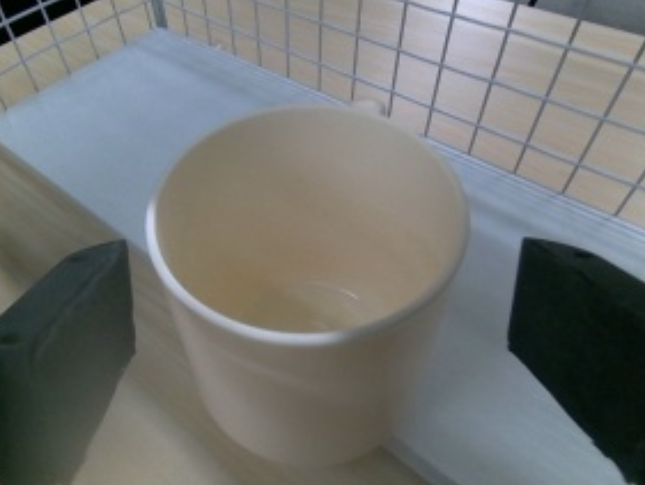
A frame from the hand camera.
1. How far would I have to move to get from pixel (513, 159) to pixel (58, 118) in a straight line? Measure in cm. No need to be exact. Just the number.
28
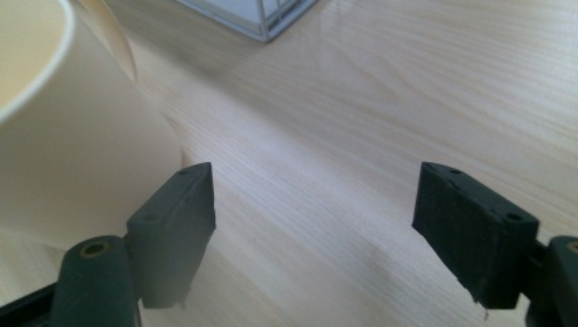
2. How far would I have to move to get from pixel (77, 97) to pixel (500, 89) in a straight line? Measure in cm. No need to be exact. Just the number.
21
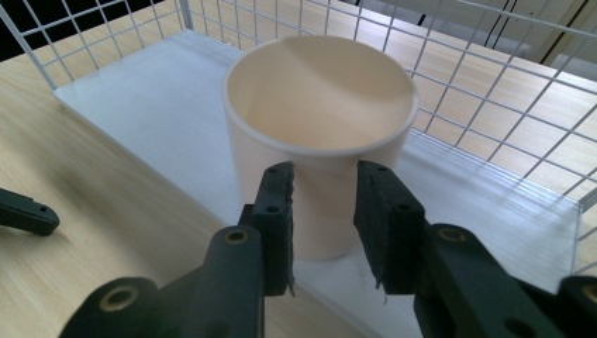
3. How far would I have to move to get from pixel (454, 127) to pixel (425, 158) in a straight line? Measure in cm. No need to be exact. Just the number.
6
